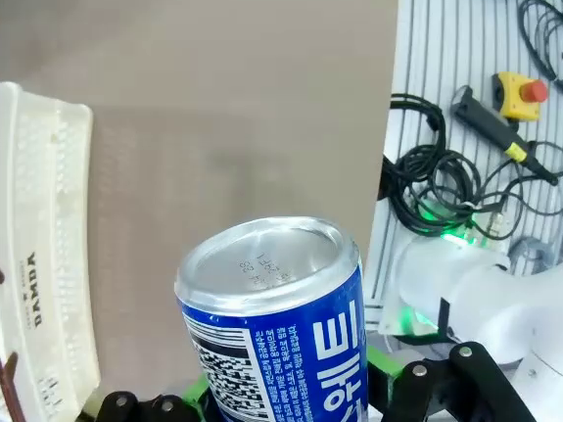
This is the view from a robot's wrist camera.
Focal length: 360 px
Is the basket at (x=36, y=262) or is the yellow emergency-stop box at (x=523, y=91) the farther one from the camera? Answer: yellow emergency-stop box
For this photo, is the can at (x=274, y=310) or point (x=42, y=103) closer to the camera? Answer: can at (x=274, y=310)
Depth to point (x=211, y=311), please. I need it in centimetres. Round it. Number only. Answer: 9
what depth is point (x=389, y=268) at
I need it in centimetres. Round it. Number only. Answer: 52
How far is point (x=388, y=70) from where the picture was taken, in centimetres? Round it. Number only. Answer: 41
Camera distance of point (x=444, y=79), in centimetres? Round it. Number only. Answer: 55
